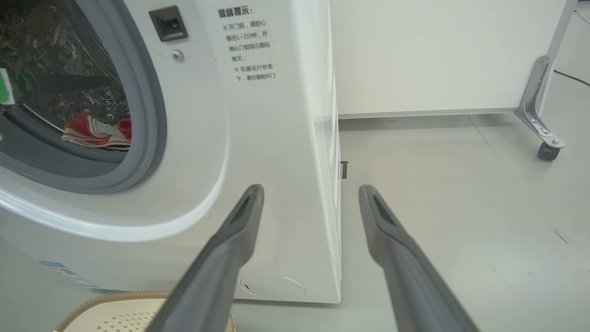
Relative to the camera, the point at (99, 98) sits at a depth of 30.3 cm.
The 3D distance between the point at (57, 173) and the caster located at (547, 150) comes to 101.3 cm.
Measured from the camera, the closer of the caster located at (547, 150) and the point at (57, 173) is the point at (57, 173).
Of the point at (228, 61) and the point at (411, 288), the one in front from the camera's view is the point at (411, 288).
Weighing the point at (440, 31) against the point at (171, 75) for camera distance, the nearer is the point at (171, 75).
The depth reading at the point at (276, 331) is 40.8 cm.
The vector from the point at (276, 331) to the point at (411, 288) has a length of 43.3 cm.
